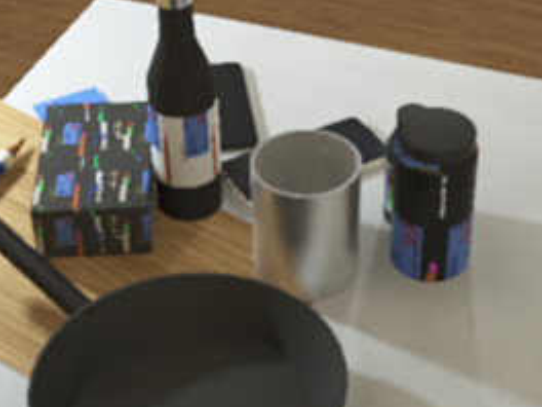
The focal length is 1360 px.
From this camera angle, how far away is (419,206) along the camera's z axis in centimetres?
112.0

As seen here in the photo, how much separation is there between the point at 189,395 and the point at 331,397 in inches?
4.57

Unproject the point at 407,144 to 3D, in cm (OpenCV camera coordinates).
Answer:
(11.0, -4.7, 109.6)

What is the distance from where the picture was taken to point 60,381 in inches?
42.06

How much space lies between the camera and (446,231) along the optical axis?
1134 millimetres

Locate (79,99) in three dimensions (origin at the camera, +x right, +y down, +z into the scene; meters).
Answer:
(-0.192, -0.104, 1.391)

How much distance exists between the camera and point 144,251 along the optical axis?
1.21m

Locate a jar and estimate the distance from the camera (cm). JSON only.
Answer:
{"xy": [434, 194], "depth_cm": 110.7}

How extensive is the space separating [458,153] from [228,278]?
8.42 inches

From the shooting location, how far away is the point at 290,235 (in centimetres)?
111.7

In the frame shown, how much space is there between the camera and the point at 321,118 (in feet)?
4.49

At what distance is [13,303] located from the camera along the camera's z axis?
1.17 meters

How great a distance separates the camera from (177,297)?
112.7 centimetres
